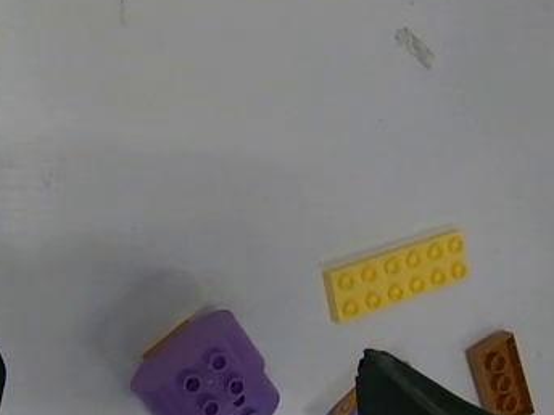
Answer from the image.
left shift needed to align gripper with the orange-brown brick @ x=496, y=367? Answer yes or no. No.
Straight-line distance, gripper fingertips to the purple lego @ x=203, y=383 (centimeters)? The fingertips are 15 centimeters from the purple lego @ x=203, y=383.
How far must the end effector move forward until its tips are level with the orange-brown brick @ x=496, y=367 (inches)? 6 inches.
